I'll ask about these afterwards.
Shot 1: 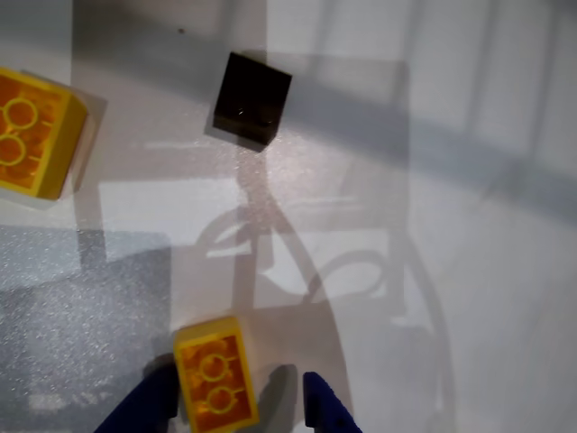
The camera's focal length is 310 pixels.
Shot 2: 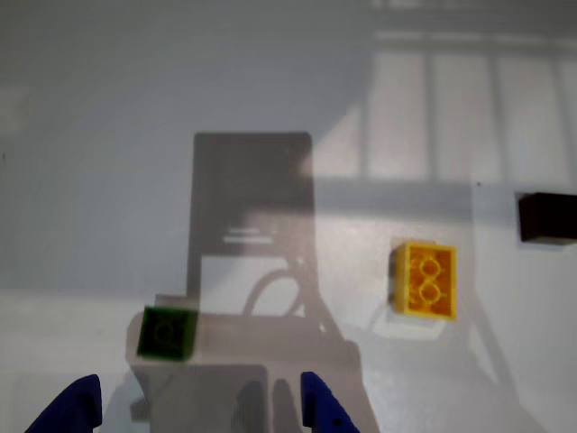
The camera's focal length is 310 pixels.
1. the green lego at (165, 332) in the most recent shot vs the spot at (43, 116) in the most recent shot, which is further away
The spot at (43, 116) in the most recent shot.
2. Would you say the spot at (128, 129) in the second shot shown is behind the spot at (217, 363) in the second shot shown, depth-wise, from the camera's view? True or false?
True.
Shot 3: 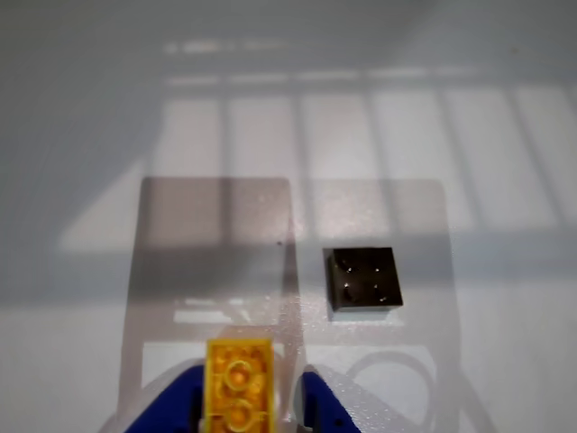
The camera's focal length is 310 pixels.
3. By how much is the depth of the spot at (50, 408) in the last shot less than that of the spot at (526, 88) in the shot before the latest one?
1.8 in.
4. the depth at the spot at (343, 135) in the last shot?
4.4 in.
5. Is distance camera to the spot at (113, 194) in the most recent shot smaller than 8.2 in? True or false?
True.
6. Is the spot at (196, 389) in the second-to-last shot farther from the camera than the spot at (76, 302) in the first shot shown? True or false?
True.
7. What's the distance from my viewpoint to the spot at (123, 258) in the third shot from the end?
3.6 in.
